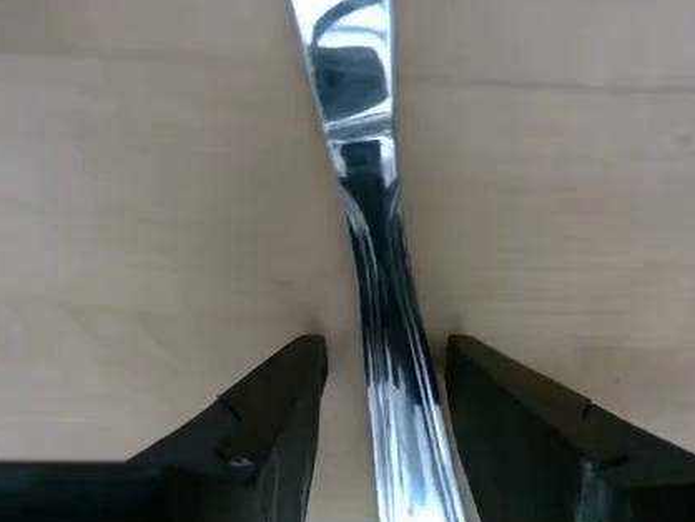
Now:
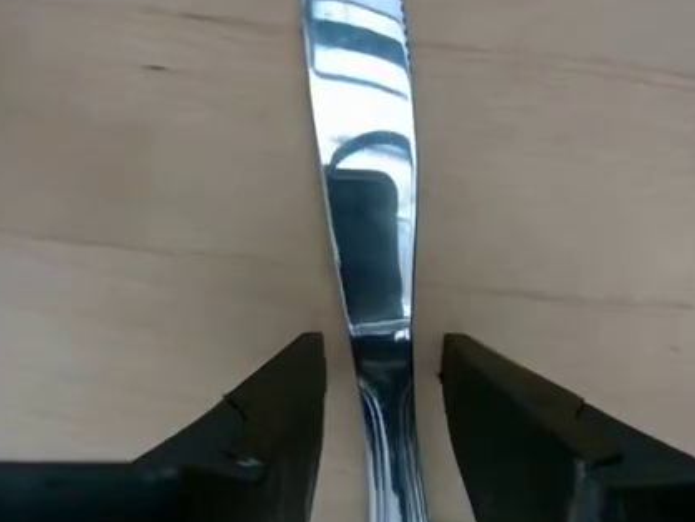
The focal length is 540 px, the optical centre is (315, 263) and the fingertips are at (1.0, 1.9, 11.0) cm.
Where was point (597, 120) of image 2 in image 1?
out of view
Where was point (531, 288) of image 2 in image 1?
[524, 78]
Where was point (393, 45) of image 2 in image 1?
out of view
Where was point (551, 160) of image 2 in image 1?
out of view
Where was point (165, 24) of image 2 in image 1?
out of view
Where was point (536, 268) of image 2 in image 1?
[530, 55]
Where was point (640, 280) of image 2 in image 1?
[644, 60]
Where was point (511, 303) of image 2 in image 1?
[503, 93]
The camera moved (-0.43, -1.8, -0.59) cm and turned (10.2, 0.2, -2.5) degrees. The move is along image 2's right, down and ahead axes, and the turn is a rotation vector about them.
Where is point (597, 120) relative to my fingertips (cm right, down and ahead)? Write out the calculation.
Same point in image 1: out of view, so can't triangulate
Depth ≈ 9.7 cm
Right of the camera = (x - centre x) × depth / focal length = (597 - 315) × 9.7 / 540 = 5.1 cm
Down from the camera = (y - centre y) × depth / focal length = (120 - 263) × 9.7 / 540 = -2.6 cm
Offset = (right, down, depth) - fingertips = (5.1, -2.6, 9.7) - (1.0, 1.9, 11.0) = (4.1, -4.5, -1.3) cm
If I closed now, would that point be between the fingertips? no
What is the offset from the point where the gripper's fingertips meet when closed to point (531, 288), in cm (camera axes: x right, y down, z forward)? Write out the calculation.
Same point in image 1: (524, 78)
Lens distortion: small
Without the rotation = (524, 78) rotated by (-10.2, -0.2, 2.5) degrees = (519, 189)
Parallax in y = 189 - 288 = -99 px
Pixels from centre = 189 - 263 = -74 px
Depth = (focal length × move down - pixels from centre × move ahead) / parallax = (540 × (-1.8) - (-74) × (-0.59)) / (-99) = (-972 - 43.66) / (-99) = -1015.66 / (-99) = 10.3 cm
Right of the camera = (x - centre x) × depth / focal length = (531 - 315) × 10.3 / 540 = 4.1 cm
Down from the camera = (y - centre y) × depth / focal length = (288 - 263) × 10.3 / 540 = 0.5 cm
Offset = (right, down, depth) - fingertips = (4.1, 0.5, 10.3) - (1.0, 1.9, 11.0) = (3.1, -1.4, -0.7) cm
If I closed now, would that point be between the fingertips? maybe
